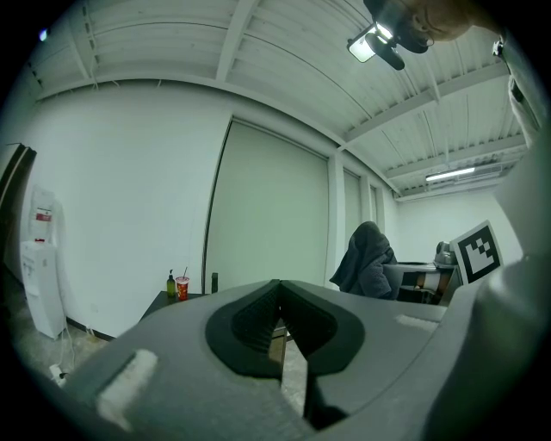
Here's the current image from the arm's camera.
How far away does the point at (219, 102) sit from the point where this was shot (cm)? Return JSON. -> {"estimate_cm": 103.6}
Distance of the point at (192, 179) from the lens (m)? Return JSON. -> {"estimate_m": 0.913}
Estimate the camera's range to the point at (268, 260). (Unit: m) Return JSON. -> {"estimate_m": 1.317}
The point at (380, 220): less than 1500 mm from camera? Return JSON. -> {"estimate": false}
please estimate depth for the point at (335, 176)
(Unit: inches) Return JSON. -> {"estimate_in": 69.8}
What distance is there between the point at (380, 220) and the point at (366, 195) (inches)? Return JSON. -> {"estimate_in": 35.7}
